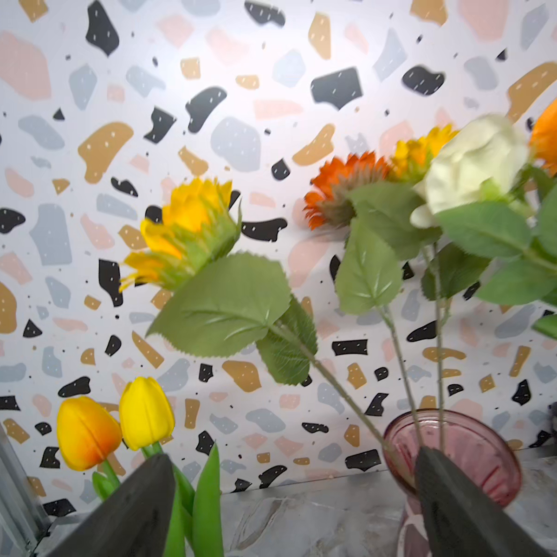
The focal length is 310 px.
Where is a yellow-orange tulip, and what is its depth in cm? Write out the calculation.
Position in the image: (88, 430)
Edge pixels: (70, 398), (101, 462)
Apparent size = √((101 - 70)² + (462 - 398)²) = 71 px
True size ≈ 4.2 cm
Distance = focal length · true size / apparent size = 310 · 4.2 / 71 = 18.3 cm
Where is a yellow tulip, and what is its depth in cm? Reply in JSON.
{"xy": [147, 412], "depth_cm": 20.3}
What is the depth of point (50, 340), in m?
0.38
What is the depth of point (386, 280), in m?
0.29
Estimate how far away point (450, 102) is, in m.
0.36
